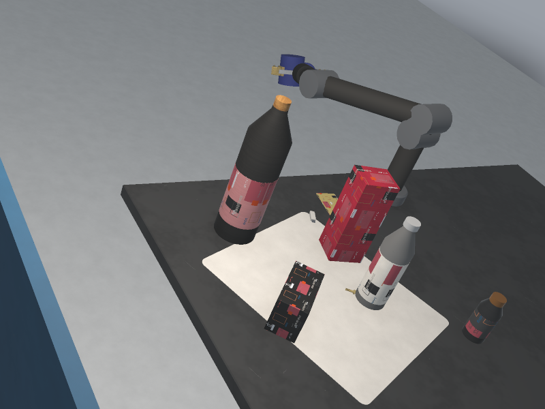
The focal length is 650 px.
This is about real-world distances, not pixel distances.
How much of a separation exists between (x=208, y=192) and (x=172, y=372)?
70.8 centimetres

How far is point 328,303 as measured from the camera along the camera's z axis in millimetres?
1251

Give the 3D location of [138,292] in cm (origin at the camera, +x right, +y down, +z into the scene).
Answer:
(-43.1, 28.4, 209.2)

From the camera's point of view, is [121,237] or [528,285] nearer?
[528,285]

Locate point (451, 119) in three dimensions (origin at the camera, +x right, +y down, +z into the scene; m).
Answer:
(0.420, -0.199, 1.527)

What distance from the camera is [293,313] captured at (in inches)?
43.36

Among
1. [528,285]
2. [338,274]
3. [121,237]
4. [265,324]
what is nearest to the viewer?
[265,324]

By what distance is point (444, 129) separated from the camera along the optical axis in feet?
5.031

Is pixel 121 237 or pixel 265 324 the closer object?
pixel 265 324

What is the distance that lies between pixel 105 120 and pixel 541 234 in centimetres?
188.0

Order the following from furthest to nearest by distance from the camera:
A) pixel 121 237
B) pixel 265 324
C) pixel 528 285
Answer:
pixel 121 237, pixel 528 285, pixel 265 324

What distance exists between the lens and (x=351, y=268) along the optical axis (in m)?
1.363

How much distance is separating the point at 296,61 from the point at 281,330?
93.2cm

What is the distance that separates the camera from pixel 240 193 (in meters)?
1.239

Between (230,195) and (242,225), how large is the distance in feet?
0.220

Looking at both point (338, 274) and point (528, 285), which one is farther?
point (528, 285)

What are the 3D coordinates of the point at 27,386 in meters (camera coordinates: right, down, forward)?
(-0.285, 0.211, 0.755)

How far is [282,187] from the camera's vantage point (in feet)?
5.032

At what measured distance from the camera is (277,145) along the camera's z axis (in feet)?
3.871

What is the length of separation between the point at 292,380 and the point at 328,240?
1.245 feet

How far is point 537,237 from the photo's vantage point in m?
1.758

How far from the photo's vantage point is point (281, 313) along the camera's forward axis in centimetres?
110.9

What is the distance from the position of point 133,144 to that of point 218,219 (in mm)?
1578
